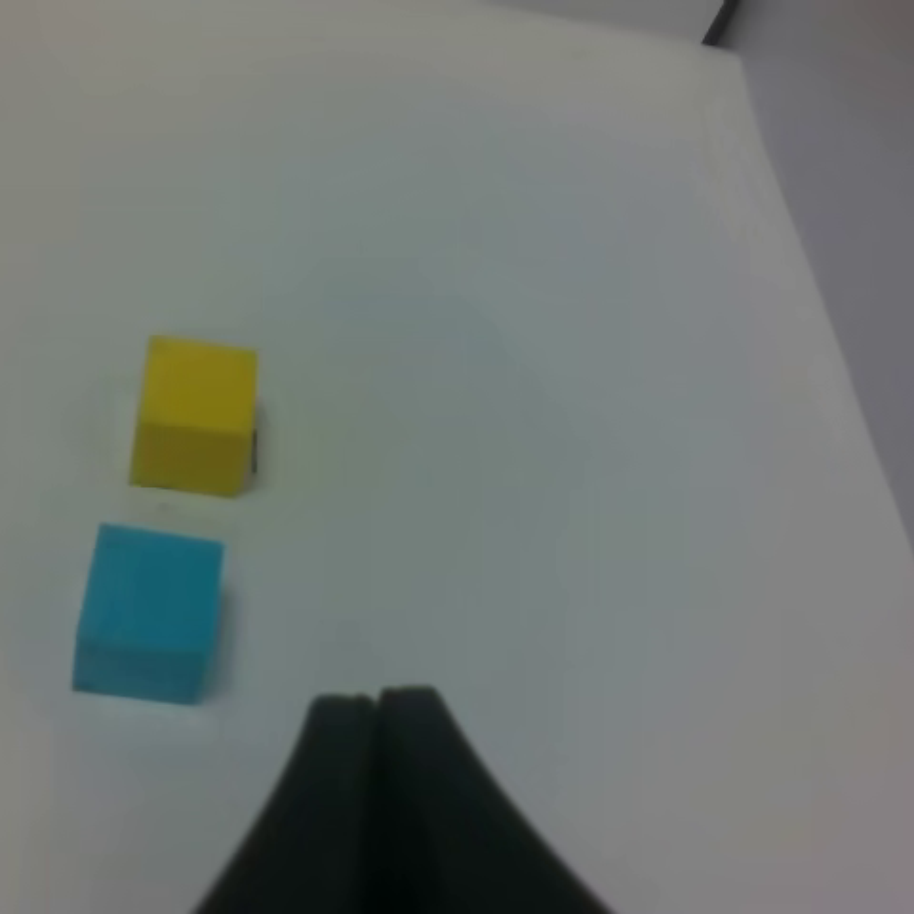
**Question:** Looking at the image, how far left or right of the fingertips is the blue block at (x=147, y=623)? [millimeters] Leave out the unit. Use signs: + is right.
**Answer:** -50

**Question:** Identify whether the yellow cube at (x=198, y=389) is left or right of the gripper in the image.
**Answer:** left

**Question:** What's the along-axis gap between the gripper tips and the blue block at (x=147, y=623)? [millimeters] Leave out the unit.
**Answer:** 205

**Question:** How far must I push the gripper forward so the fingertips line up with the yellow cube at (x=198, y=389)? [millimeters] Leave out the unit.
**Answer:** 284

